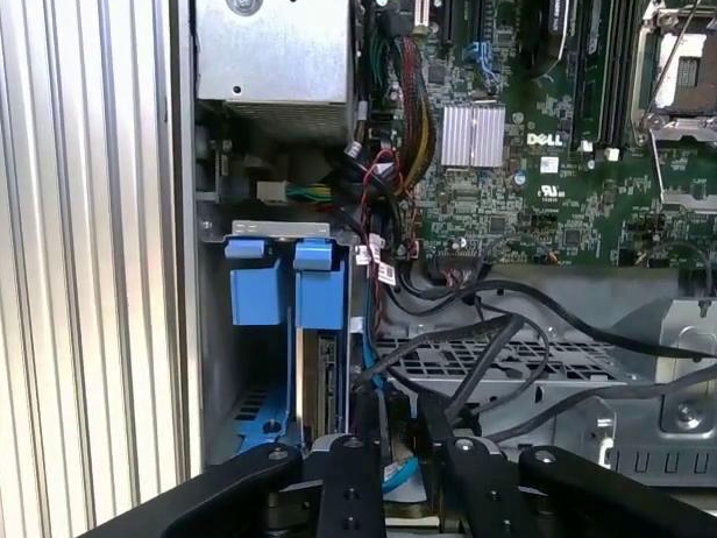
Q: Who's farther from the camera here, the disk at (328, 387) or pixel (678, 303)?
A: Pixel (678, 303).
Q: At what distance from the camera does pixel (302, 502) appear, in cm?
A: 9.4 centimeters.
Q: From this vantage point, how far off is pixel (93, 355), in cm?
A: 37.2 centimeters.
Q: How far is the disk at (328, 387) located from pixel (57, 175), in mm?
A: 285 millimeters.
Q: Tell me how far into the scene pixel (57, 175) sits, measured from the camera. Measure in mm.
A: 353 millimeters.
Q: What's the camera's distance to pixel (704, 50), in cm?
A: 32.9 centimeters.
